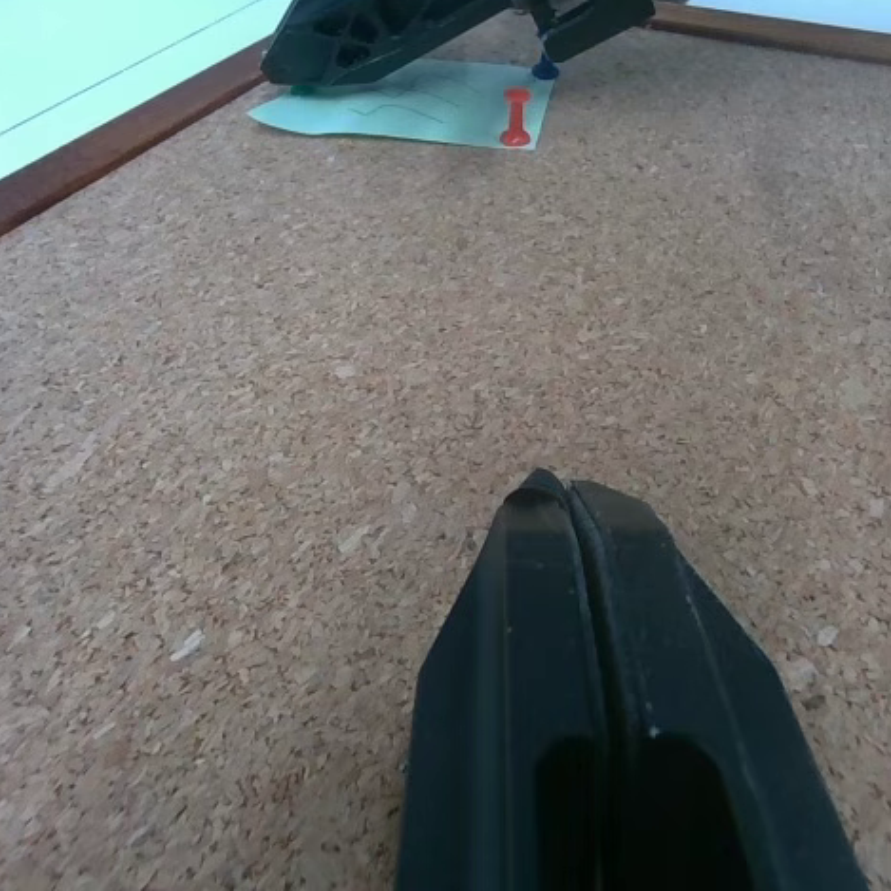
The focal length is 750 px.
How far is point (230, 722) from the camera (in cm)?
9.0
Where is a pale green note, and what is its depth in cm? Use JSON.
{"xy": [434, 101], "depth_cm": 20.3}
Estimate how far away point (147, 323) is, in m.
0.14
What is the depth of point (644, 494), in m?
0.11
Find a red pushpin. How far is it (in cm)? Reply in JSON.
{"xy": [513, 139], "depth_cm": 18.8}
